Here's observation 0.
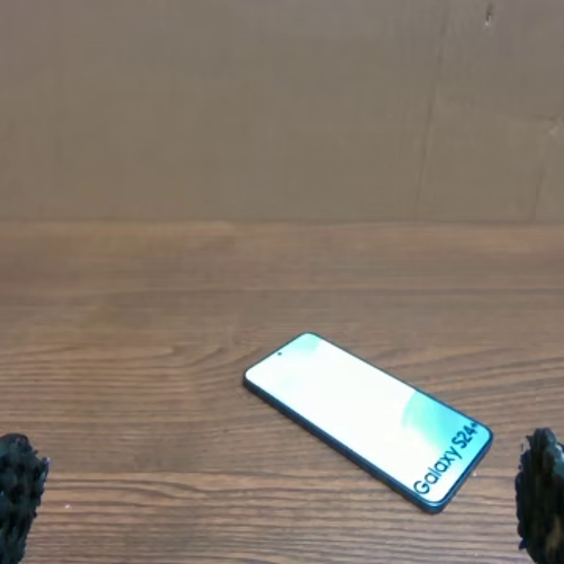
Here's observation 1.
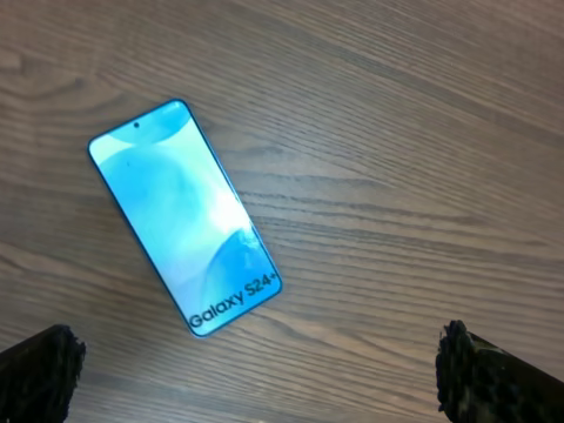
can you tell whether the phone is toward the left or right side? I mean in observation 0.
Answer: right
